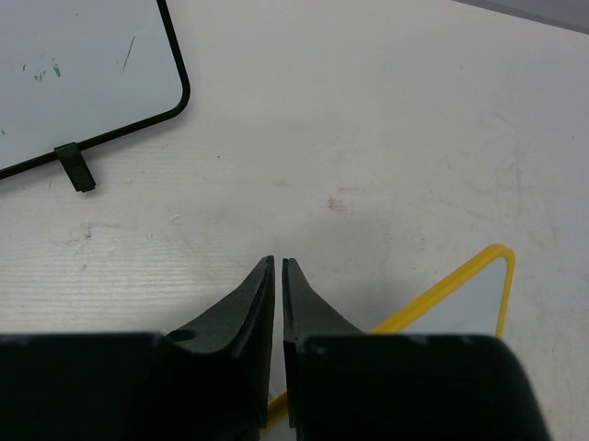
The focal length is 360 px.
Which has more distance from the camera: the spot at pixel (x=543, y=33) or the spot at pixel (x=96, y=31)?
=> The spot at pixel (x=543, y=33)
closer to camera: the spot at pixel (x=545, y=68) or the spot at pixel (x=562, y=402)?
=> The spot at pixel (x=562, y=402)
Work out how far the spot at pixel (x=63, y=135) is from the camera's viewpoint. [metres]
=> 0.231 meters
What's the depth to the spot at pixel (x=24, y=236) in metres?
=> 0.237 meters
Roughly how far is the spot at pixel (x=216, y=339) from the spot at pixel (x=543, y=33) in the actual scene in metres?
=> 0.598 meters
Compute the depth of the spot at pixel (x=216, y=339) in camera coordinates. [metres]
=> 0.070 meters
